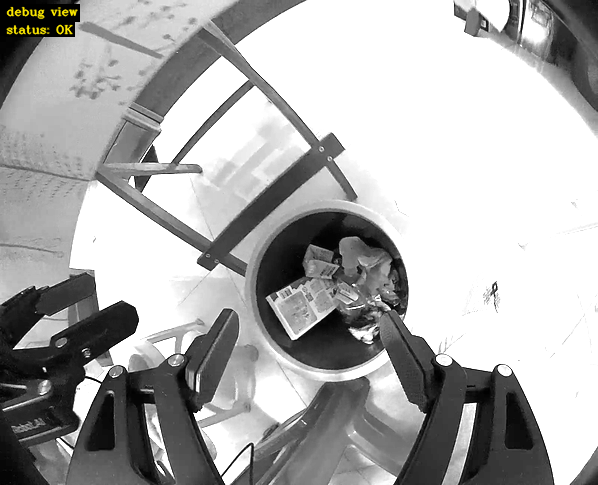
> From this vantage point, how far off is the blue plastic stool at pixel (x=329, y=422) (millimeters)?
335 millimetres
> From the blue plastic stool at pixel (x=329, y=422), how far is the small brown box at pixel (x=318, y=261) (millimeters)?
301 millimetres
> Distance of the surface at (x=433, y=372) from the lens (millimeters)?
67 millimetres
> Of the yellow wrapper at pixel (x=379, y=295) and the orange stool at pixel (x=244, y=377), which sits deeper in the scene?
The orange stool
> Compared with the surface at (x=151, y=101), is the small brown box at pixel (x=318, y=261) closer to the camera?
Yes
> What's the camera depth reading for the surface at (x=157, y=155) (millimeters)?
1137 millimetres
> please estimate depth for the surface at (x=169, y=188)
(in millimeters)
957 millimetres
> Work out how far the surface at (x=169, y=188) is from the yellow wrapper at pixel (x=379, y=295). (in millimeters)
1089 millimetres
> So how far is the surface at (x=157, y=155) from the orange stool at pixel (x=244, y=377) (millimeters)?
1396 millimetres
